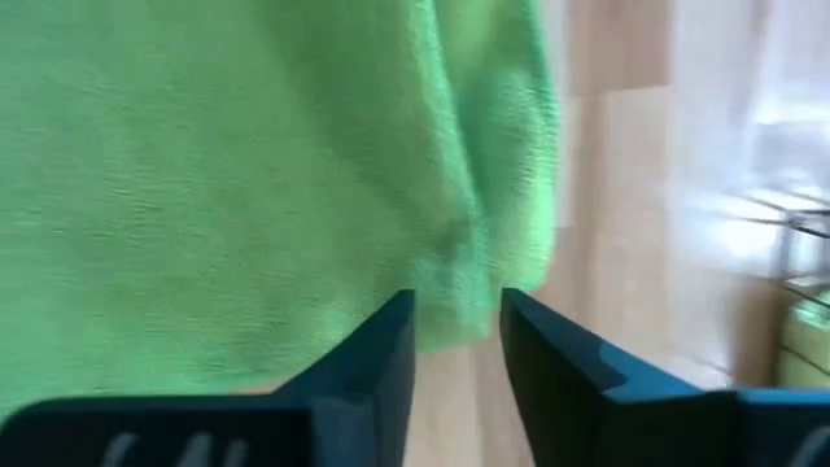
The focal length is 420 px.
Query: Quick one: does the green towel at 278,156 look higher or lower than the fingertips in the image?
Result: Higher.
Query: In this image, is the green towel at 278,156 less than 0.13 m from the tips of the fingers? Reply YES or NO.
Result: YES.
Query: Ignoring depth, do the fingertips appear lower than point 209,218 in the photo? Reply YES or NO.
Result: YES.
